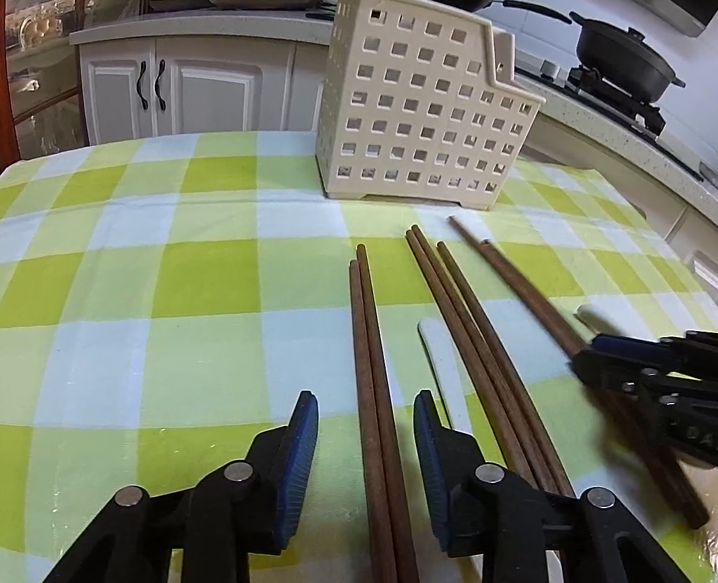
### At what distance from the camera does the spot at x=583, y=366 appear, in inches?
I'd say 6.8 in.

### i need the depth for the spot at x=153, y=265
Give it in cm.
The depth is 18.2 cm.

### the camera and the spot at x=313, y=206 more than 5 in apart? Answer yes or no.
yes

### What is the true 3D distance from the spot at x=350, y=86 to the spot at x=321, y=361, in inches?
Approximately 6.2 in.

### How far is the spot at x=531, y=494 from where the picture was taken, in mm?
Maybe 63 mm.

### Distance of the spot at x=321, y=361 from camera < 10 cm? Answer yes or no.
no

